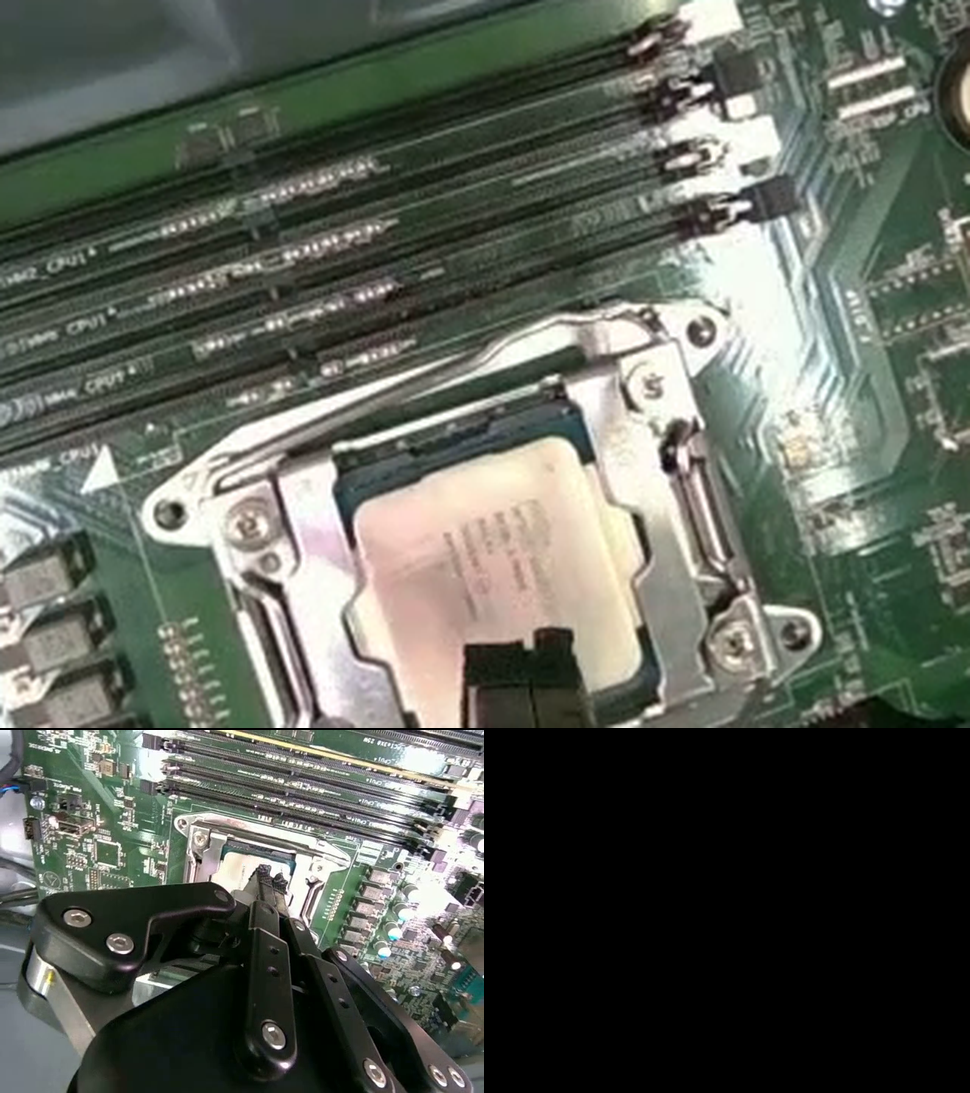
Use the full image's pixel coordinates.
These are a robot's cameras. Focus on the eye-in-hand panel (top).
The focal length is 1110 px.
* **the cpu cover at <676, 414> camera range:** 0.188 m
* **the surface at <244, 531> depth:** 0.180 m
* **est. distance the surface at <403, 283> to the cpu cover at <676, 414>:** 0.051 m
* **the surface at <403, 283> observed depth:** 0.184 m
